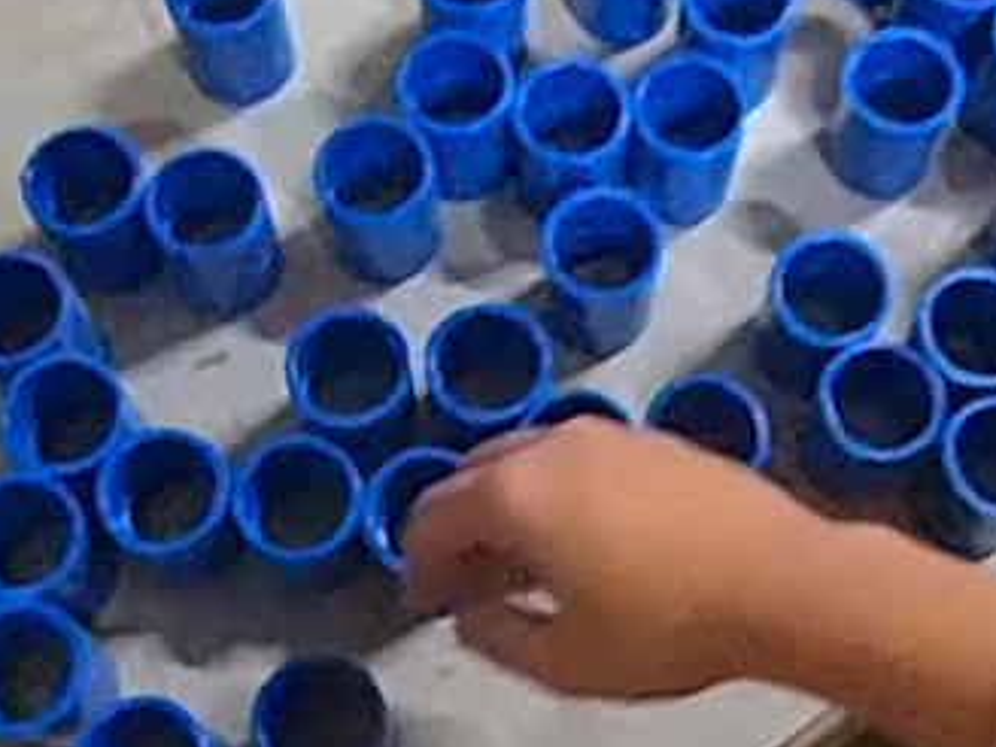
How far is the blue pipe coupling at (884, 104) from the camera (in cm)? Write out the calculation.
Edge pixels: (920, 30), (861, 197)
Actual size ≈ 6.2 cm
Size in pixels = sqrt((920 - 861)^2 + (197 - 30)^2) = 177 px
Focal length ≈ 1770 px
Depth = focal length * actual size / size in pixels = 1770 * 6.2 / 177 = 62.0 cm
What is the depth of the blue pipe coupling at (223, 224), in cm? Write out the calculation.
Edge pixels: (187, 149), (242, 315)
Actual size ≈ 5.8 cm
Size in pixels = sqrt((242 - 187)^2 + (315 - 149)^2) = 175 px
Depth = focal length * actual size / size in pixels = 1770 * 5.8 / 175 = 58.7 cm
